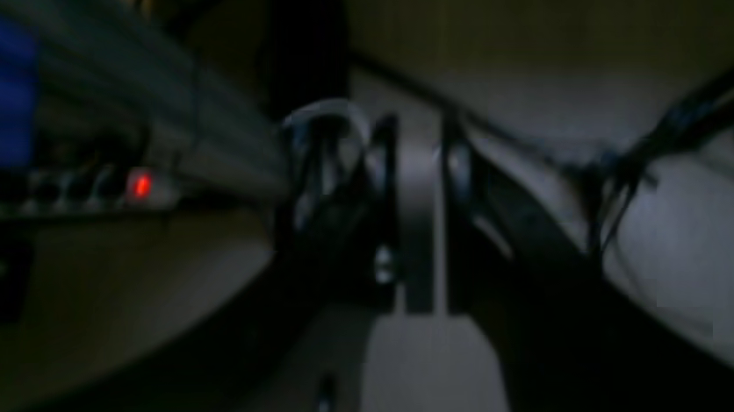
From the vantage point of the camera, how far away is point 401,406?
0.223 m

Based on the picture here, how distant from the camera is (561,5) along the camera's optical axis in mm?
233

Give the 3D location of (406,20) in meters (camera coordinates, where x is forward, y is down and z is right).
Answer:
(0.239, -0.094, 0.020)

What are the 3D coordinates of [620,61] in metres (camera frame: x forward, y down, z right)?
(0.229, -0.074, 0.131)

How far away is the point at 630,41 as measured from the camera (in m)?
0.229

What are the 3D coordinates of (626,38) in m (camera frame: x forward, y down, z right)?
(0.229, -0.087, 0.135)

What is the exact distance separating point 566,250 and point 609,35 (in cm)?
21.0

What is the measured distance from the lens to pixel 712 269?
0.721ft

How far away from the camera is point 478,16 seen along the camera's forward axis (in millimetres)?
236

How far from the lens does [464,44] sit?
236mm

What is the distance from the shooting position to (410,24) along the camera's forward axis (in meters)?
0.238

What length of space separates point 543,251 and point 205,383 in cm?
4.7

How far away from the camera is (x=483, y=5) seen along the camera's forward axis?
23.6 cm

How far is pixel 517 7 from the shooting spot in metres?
0.235

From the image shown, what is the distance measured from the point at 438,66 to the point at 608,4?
9.7cm
